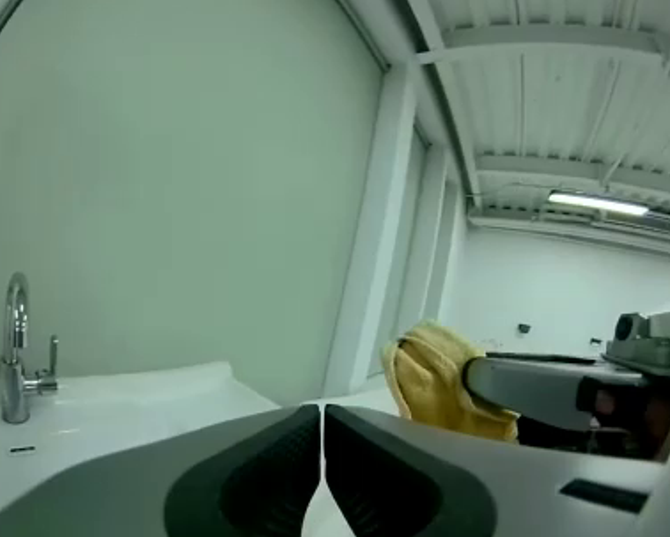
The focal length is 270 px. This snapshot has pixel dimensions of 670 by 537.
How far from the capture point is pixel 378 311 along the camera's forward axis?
1560mm

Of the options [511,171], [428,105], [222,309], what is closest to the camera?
[222,309]

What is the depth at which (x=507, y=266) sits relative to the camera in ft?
12.00

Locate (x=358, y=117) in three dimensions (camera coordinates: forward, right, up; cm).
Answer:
(140.4, 14.2, 85.2)

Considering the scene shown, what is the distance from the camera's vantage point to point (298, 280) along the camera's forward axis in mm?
1166

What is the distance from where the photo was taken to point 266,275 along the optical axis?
3.290 ft

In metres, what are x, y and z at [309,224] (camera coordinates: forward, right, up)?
(1.173, -0.113, 0.197)

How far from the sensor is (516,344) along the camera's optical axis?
344.1cm

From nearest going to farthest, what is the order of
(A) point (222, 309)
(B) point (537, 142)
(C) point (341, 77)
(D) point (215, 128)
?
1. (D) point (215, 128)
2. (A) point (222, 309)
3. (C) point (341, 77)
4. (B) point (537, 142)

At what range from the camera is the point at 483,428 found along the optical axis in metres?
0.14

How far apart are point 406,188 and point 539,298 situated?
288.0 centimetres

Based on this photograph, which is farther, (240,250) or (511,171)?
(511,171)

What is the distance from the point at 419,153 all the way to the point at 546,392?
2.58 meters

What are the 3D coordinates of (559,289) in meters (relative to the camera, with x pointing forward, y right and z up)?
(3.268, 3.234, -0.295)

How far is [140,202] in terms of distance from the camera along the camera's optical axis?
0.58 meters

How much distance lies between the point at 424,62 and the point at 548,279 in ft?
11.23

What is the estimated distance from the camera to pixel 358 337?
4.683 ft

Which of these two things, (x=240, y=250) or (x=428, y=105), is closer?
(x=240, y=250)

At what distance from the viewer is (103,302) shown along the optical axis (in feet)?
1.73

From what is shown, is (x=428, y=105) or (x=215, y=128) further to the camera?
(x=428, y=105)

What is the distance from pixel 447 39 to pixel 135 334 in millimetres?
2317

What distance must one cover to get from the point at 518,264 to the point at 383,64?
133.75 inches

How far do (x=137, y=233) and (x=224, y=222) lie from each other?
0.28 meters
